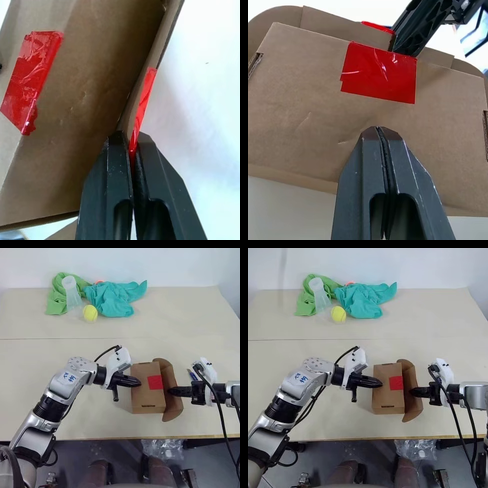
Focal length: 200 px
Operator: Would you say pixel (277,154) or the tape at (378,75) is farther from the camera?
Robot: the tape at (378,75)
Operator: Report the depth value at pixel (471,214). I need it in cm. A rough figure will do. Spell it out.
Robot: ten centimetres
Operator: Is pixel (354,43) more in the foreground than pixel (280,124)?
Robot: no
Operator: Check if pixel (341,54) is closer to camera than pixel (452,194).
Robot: no
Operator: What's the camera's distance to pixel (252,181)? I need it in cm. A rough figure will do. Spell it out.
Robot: thirteen centimetres
